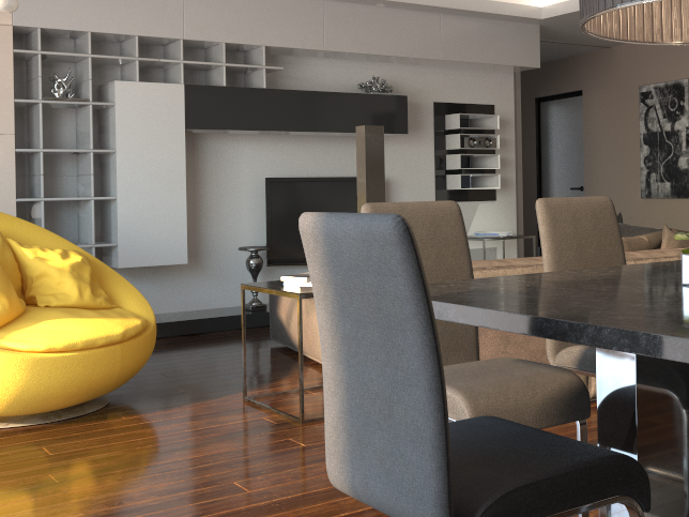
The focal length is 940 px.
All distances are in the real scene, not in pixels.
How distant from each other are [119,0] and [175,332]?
232 cm

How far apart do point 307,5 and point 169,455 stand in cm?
442

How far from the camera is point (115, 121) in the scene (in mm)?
6568

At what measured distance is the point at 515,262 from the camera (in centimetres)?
416

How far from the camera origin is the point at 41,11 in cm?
627

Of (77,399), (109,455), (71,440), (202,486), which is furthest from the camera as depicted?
(77,399)

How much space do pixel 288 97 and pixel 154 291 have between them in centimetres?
175

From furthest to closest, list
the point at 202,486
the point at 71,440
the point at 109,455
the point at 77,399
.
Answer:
the point at 77,399 → the point at 71,440 → the point at 109,455 → the point at 202,486

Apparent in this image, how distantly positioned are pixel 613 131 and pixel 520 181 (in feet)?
4.73

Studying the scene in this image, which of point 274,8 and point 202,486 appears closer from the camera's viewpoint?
point 202,486

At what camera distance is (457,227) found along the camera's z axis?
9.70 feet

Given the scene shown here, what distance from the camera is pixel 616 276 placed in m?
2.47

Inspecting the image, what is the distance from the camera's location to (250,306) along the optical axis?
23.5 ft

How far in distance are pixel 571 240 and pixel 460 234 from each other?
47 cm

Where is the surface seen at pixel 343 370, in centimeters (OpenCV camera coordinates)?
(0, 21, 181)

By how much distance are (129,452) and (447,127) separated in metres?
5.25

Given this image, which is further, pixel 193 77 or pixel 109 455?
pixel 193 77

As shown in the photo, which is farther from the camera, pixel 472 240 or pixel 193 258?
pixel 472 240

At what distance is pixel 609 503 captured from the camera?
1792 millimetres

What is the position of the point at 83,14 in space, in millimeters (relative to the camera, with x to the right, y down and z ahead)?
(-1737, -1639, 6405)

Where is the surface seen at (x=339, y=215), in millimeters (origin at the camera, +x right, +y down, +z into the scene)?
(-8, -78, 1713)

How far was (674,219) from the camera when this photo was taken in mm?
9085

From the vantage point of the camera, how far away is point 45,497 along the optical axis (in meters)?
3.32
